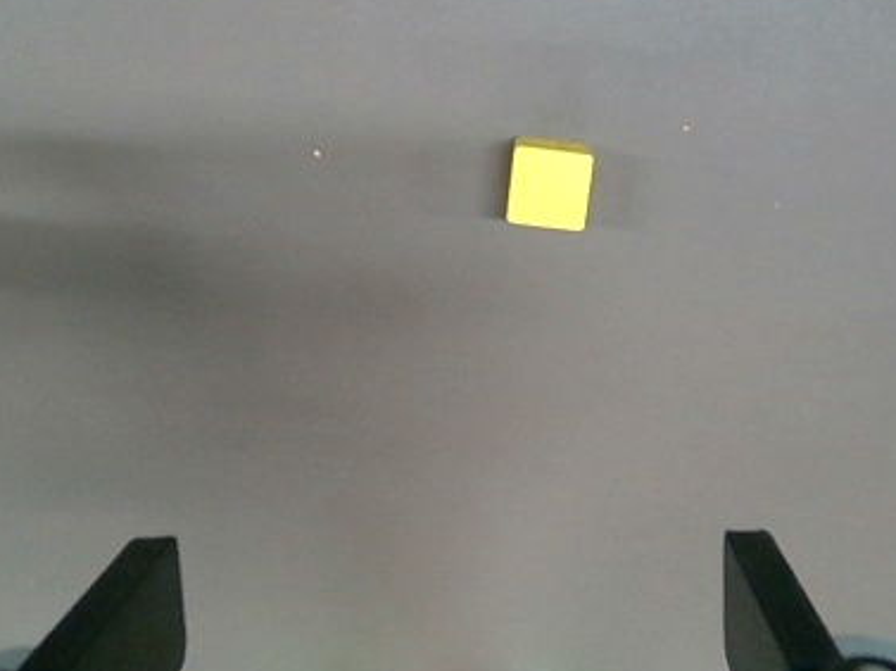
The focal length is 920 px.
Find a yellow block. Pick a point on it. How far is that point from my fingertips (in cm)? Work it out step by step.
Where the fingertips would meet: at (454, 550), depth ≈ 16.4 cm
Yellow block: at (552, 174), depth ≈ 56.4 cm
Forward = object depth − fingertip depth = 56.4 − 16.4 = 40.0 cm
Right of the fingertips ≈ 3.4 cm
Down from the fingertips ≈ -8.5 cm
Total distance = √(forward² + right² + down²) = √(40.0² + 3.4² + (-8.5)²) = 41.0 cm
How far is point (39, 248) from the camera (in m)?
0.635
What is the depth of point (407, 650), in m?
0.700
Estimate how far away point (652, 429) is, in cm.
65.3
